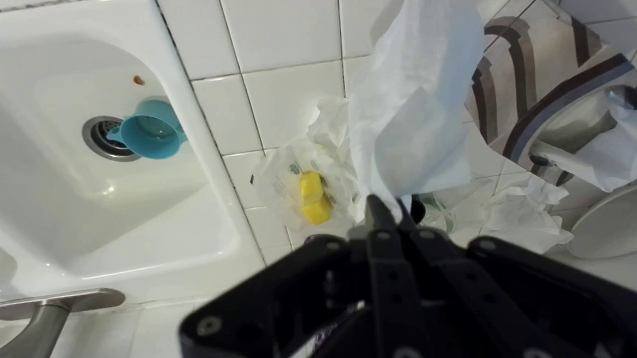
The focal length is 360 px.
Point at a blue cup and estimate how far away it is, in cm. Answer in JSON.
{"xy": [151, 130], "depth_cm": 66.3}
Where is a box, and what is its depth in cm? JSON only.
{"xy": [522, 80], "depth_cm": 31.3}
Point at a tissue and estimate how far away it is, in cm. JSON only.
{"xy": [417, 134], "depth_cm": 16.5}
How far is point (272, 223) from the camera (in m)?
0.594
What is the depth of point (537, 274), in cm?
10.5
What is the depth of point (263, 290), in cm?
9.8
